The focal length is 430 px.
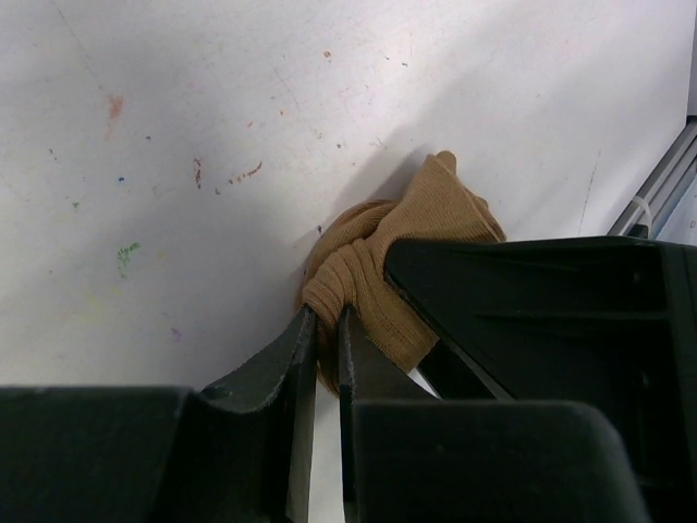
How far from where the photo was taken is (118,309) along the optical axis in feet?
0.40

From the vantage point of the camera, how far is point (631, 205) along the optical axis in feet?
1.31

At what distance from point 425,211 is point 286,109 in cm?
6.1

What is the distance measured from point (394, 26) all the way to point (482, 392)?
14.8 centimetres

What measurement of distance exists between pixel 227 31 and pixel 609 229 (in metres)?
0.37

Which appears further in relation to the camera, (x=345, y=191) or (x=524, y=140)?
(x=524, y=140)

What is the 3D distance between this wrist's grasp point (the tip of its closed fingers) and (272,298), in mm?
23

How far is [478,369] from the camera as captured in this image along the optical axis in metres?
0.12

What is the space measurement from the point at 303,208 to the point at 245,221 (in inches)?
0.92

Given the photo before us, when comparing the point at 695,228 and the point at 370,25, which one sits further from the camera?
the point at 695,228

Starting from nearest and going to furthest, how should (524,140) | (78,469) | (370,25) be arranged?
(78,469), (370,25), (524,140)

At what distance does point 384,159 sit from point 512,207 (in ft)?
0.37

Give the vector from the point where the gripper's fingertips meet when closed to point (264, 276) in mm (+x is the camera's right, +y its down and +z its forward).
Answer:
(-23, -13, 2)

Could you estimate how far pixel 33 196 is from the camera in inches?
4.06

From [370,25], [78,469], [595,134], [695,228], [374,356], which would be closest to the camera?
[78,469]

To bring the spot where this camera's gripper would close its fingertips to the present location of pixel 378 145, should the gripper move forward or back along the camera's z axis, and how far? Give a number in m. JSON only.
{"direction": "forward", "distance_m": 0.024}

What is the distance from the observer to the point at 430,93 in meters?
0.19

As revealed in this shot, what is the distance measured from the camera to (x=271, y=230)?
149 mm

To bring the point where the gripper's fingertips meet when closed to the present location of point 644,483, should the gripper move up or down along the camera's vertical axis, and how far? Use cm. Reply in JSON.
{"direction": "down", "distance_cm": 3.3}

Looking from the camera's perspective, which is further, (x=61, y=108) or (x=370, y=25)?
(x=370, y=25)

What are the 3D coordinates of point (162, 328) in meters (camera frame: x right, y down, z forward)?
(-0.057, 0.020, 0.131)

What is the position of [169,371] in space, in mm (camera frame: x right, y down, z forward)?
(-57, 34, 136)

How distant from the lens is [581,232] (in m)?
0.33

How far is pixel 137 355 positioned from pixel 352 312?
0.07 metres

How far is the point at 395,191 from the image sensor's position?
0.18m

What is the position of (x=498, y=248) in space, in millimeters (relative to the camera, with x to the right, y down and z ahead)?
(48, -5, 134)

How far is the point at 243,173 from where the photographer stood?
5.43 inches
